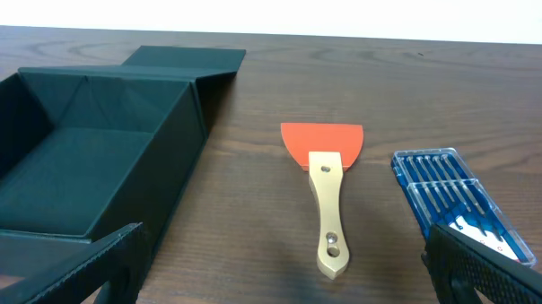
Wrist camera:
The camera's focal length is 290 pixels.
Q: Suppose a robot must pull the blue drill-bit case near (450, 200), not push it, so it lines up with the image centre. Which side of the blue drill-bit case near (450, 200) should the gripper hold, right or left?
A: left
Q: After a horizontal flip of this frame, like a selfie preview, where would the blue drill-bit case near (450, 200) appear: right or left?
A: left
